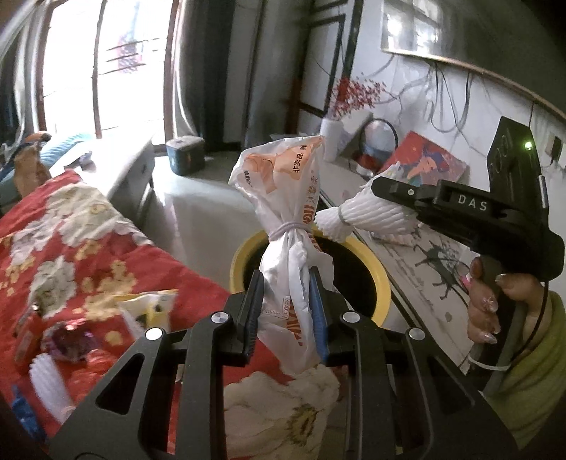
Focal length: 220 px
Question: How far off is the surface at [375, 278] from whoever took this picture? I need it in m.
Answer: 0.365 metres

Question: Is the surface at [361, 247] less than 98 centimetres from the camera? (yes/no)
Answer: yes

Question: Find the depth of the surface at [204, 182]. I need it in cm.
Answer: 152.1 centimetres

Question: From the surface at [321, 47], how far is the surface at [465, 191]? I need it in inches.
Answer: 66.2 inches

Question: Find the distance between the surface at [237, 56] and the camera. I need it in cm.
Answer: 140.4 centimetres

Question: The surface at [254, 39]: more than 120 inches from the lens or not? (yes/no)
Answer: no

